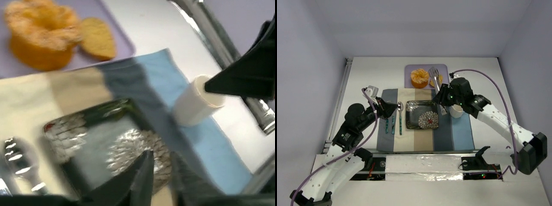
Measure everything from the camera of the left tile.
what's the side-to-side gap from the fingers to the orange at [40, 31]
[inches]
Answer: 8 to the left
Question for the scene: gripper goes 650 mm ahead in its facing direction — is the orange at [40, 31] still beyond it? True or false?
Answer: False.
